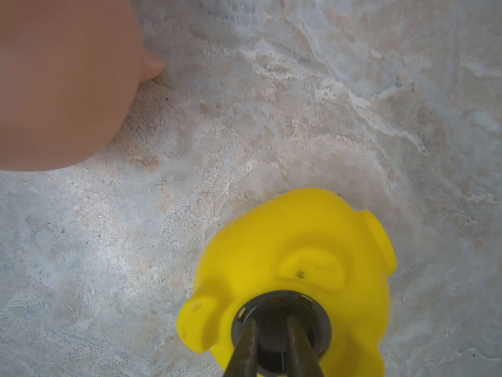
Q1. To center the yellow pig seen at (x=273, y=240) on the gripper's axis, what sideways and vertical motion is required? [cm] Count right and down as positive.
A1. (0.0, -2.9)

Q2. Measured only along the gripper's pointing direction, how far away from the fingertips is the yellow pig seen at (x=273, y=240)? [cm]
A2. 2.1

